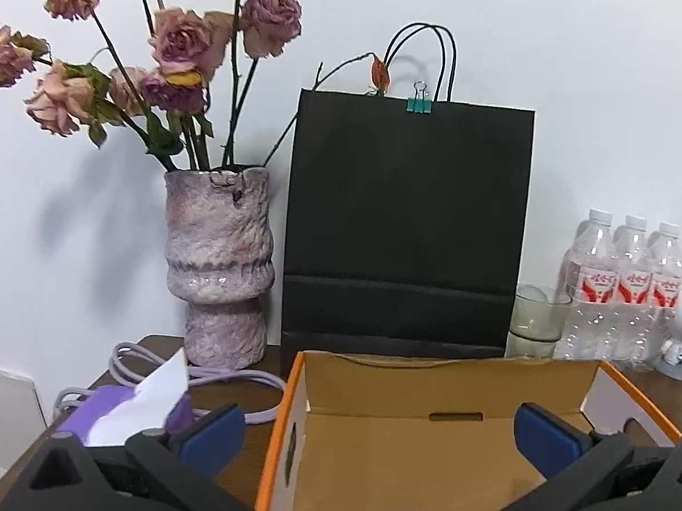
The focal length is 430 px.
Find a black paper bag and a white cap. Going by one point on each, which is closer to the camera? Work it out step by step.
Black paper bag: pixel (407, 219), depth ≈ 43.2 cm
White cap: pixel (602, 217), depth ≈ 49.2 cm
Comparison: 43.2 < 49.2
Closer to the camera: black paper bag
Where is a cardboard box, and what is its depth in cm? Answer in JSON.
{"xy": [413, 440], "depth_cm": 39.2}
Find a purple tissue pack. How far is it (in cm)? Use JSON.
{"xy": [104, 398], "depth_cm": 28.6}
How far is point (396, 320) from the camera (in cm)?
46.1
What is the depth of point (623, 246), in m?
0.52
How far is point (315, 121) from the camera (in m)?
0.40
